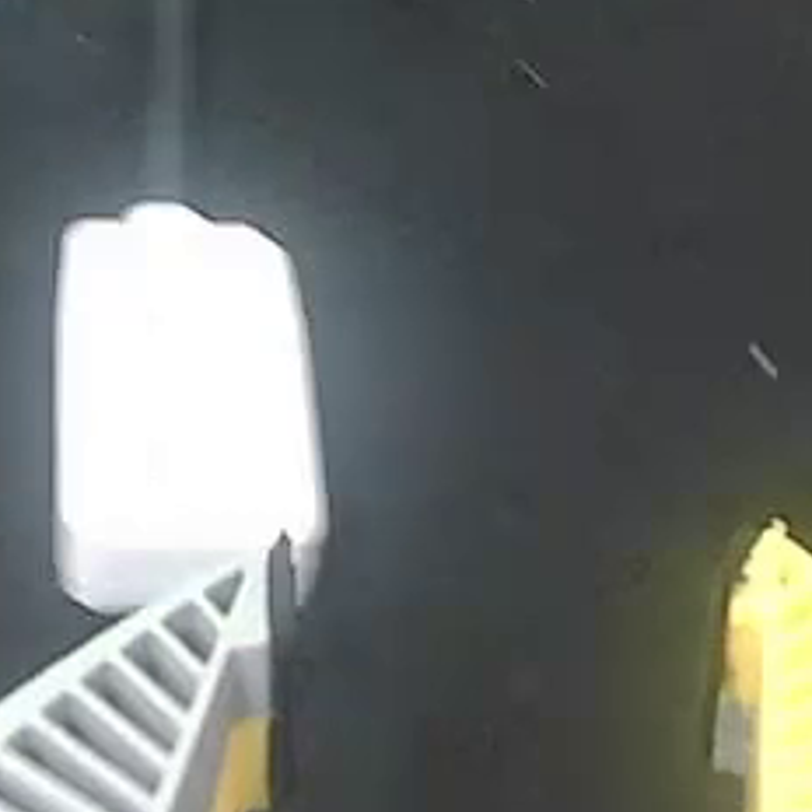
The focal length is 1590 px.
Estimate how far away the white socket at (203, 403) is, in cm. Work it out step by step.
Physical size ≈ 3.3 cm
Edges: (52, 411), (314, 398)
Size in the image = √((314 - 52)² + (411 - 398)²) = 262 px
Distance = focal length · physical size / size in the image = 1590 · 3.3 / 262 = 20.0 cm
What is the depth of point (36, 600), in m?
0.196
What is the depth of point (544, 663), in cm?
20.9
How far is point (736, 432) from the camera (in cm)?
23.9
